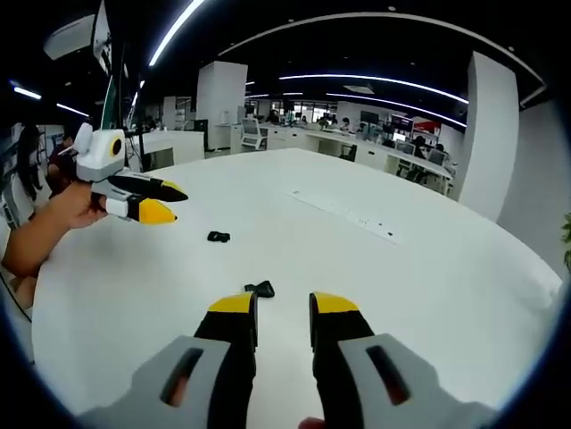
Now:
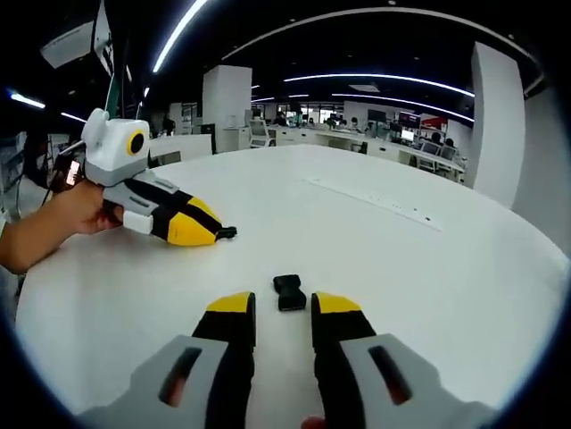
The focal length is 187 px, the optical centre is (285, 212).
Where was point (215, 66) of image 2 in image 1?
[211, 62]
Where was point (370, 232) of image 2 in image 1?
[333, 246]
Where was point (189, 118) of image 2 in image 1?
[183, 112]
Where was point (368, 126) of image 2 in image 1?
[360, 127]
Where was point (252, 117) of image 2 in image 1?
[244, 115]
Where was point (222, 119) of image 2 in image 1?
[215, 115]
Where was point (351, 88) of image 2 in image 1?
[346, 88]
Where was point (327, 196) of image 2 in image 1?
[302, 209]
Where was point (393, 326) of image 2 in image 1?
hidden
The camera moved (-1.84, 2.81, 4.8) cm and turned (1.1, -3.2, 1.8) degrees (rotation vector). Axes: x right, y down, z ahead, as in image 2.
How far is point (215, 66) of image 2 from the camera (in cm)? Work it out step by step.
Same point in image 1: (211, 62)
Lens distortion: too large to triangulate
Depth by eye ≈ 346.2 cm
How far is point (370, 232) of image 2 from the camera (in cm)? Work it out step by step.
Same point in image 1: (333, 246)
Lens distortion: too large to triangulate
Depth by eye ≈ 21.5 cm
